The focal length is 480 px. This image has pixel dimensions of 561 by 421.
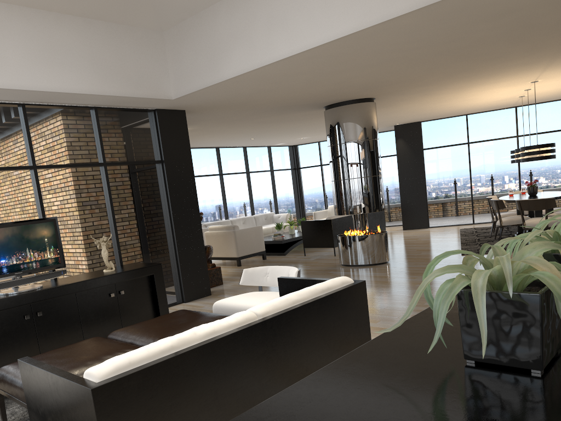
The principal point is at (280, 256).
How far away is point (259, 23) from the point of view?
4983 millimetres

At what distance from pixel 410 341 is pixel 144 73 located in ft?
18.6

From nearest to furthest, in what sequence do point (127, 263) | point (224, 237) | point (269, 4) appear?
1. point (269, 4)
2. point (127, 263)
3. point (224, 237)

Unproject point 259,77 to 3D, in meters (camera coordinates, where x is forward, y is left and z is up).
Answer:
(5.51, 0.24, 2.05)

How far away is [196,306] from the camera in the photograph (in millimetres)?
6695

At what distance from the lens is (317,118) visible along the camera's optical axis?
9507mm

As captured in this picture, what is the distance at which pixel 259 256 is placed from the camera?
11.1 meters

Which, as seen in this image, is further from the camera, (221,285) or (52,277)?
(221,285)

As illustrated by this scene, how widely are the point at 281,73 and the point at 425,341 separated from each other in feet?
16.2

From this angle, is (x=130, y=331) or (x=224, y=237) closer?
(x=130, y=331)

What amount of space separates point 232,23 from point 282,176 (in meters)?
9.30

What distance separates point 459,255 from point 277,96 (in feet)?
13.2

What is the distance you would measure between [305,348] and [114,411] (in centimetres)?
124

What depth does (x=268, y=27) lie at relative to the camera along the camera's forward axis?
4.91m

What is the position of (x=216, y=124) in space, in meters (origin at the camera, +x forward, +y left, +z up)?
(8.64, 1.15, 2.37)

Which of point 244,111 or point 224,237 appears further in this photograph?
point 224,237

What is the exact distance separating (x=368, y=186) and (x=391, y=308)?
3.14 metres

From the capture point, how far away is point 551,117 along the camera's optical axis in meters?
11.3

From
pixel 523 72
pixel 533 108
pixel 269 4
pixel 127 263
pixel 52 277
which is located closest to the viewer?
pixel 269 4

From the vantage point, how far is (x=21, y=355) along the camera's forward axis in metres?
4.80

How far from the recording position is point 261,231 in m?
10.3

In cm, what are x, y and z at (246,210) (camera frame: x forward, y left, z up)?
(1344, 94, 128)

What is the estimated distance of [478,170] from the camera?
12073mm
